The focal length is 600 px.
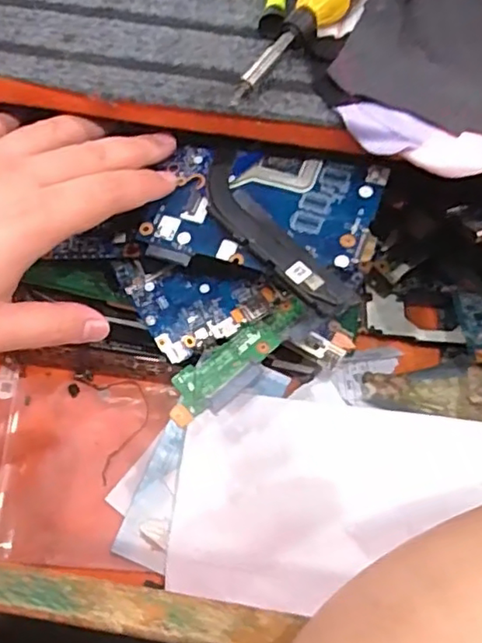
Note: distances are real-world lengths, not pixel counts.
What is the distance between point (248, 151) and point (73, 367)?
20.1cm

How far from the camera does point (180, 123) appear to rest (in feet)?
1.083

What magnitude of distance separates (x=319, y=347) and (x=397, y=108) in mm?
140

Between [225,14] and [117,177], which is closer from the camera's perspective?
[117,177]

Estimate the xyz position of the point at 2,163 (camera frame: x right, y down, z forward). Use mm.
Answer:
(-114, -75, 282)

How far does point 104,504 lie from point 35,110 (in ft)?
0.831

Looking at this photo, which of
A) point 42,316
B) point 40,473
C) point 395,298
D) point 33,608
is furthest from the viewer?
point 395,298

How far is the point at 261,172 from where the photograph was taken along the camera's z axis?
1.153 ft

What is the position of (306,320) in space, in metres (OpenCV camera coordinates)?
(0.037, 0.000, 0.354)

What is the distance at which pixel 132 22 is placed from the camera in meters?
0.341

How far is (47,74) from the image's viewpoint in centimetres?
32.1

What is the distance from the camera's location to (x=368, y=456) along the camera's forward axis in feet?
1.281

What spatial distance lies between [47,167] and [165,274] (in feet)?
0.327

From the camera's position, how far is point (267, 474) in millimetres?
398

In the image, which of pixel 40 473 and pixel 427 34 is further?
pixel 40 473

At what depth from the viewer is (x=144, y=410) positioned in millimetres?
432

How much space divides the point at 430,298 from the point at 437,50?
201 mm

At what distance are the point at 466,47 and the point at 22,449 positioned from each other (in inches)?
14.49

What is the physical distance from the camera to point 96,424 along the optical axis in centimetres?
42.5

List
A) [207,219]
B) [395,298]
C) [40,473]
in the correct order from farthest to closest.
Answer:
[395,298] → [40,473] → [207,219]

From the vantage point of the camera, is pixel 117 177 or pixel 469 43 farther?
pixel 469 43

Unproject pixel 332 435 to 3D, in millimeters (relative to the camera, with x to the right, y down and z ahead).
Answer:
(59, 76, 396)

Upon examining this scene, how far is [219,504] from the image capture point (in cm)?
39.6
